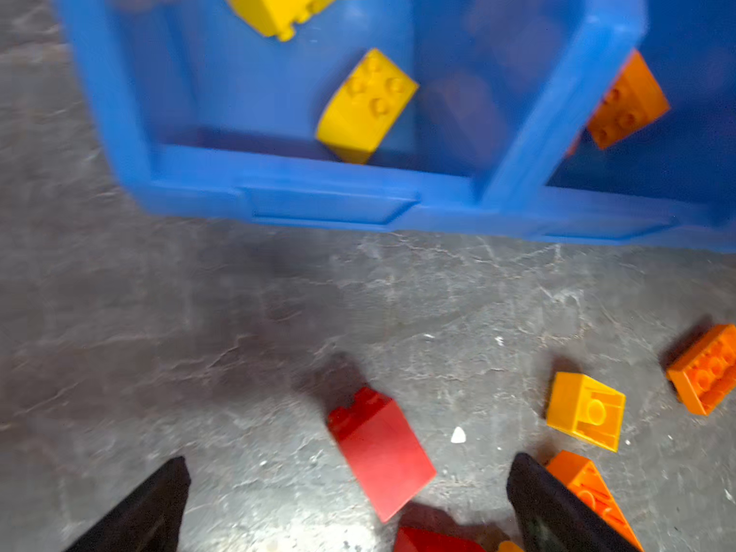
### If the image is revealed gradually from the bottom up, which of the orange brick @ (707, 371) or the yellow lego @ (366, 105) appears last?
the yellow lego

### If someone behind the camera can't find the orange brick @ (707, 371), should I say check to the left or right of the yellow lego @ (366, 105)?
right

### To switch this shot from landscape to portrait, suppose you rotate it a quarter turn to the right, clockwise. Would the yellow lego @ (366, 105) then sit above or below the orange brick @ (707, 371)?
above

